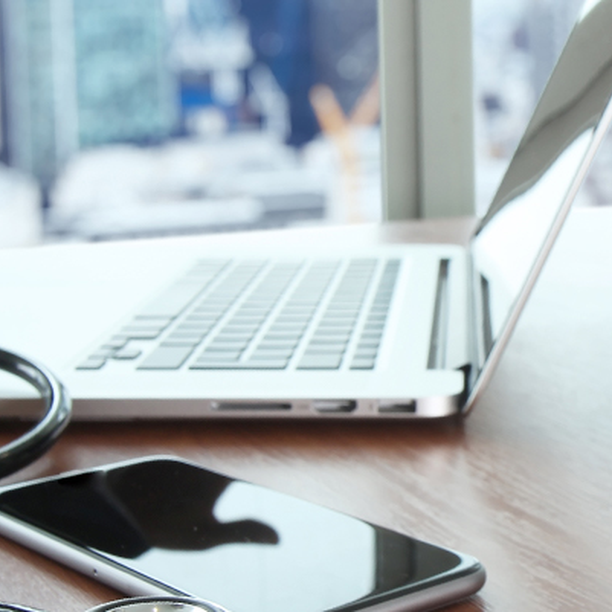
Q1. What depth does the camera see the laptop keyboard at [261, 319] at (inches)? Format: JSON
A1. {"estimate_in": 21.1}

